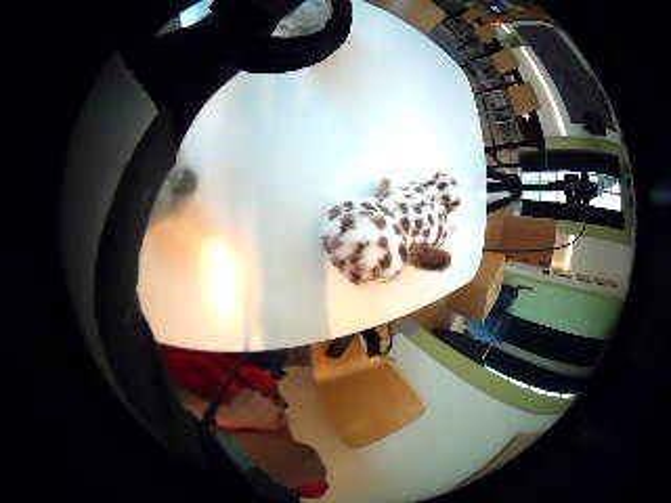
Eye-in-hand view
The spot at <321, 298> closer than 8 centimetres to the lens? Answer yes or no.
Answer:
no
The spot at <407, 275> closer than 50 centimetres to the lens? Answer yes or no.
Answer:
yes
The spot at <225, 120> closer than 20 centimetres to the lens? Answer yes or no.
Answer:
yes
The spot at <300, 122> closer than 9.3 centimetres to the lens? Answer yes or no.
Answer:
no
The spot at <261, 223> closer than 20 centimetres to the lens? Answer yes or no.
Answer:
yes
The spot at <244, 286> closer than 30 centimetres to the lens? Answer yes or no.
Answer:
yes
